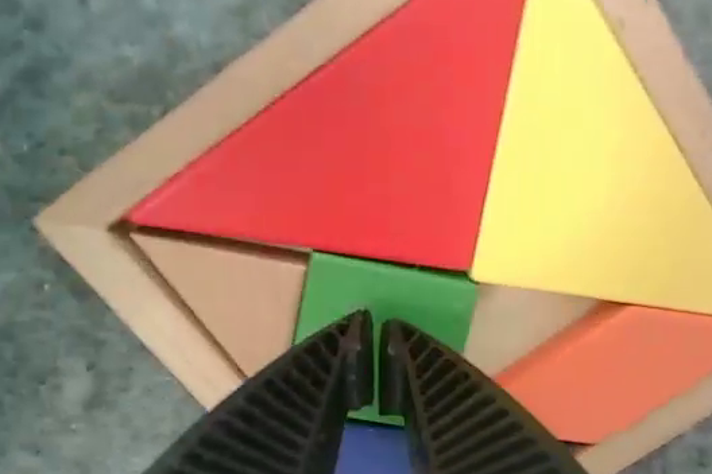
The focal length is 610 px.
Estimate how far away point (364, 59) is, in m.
0.112
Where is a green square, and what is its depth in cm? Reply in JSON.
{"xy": [390, 299], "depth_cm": 12.4}
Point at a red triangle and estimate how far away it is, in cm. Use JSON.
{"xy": [368, 142], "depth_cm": 11.6}
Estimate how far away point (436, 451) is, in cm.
9.1
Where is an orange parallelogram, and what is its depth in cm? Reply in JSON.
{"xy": [626, 366], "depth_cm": 13.4}
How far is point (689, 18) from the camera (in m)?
0.126
